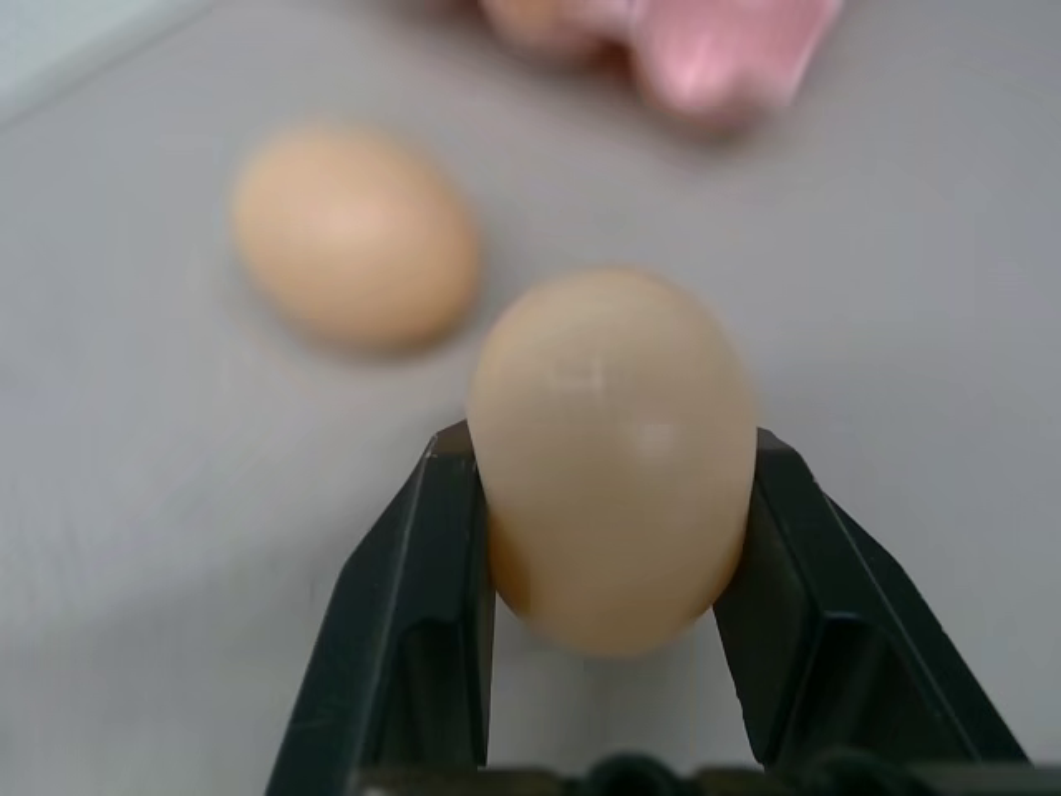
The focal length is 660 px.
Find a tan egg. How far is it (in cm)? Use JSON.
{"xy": [614, 405], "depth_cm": 7.1}
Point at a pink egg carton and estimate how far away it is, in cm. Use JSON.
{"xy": [717, 62], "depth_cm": 16.3}
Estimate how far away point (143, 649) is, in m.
0.11
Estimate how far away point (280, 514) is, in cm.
11.9
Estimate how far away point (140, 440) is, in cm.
12.3
